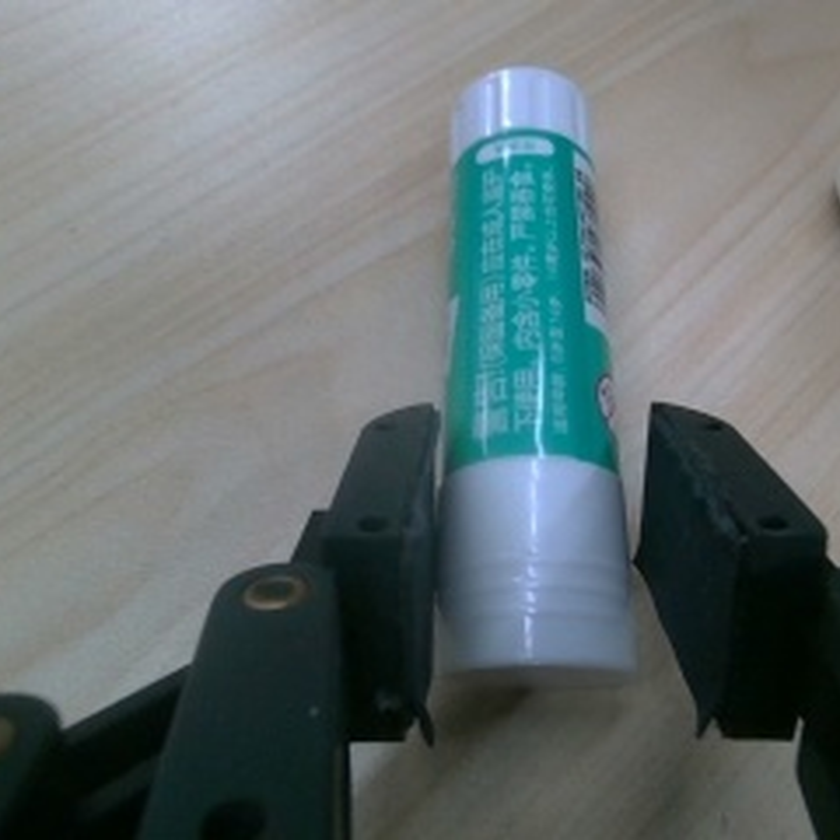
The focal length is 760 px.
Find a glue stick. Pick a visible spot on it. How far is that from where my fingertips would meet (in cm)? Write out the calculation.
Where the fingertips would meet: at (534, 470), depth: about 11.4 cm
Glue stick: at (533, 572), depth: about 8.4 cm
Forward = object depth - fingertip depth = 8.4 - 11.4 = -3.0 cm
Right of the fingertips: about -0.2 cm
Down from the fingertips: about 0.9 cm
Distance = sqrt(forward^2 + right^2 + down^2) = sqrt((-3.0)^2 + (-0.2)^2 + 0.9^2) = 3.1 cm
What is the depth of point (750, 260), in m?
0.14
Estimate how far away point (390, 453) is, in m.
0.09
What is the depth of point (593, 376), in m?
0.10
